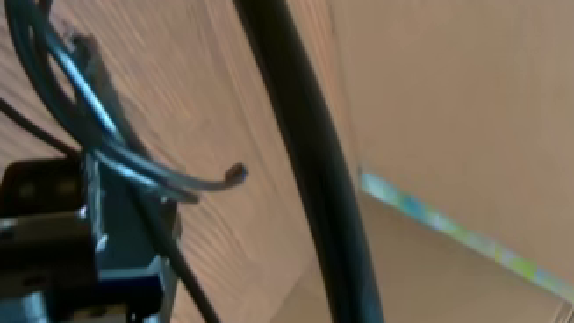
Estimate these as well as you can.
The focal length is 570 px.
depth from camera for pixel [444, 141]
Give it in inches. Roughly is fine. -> 30
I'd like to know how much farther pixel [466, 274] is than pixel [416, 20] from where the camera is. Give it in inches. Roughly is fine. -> 14
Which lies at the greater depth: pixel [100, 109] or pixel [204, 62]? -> pixel [204, 62]
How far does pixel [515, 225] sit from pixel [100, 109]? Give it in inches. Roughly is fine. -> 30
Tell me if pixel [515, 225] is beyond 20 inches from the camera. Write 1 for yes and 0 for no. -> 1
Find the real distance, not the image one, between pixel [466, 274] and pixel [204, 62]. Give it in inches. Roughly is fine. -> 25
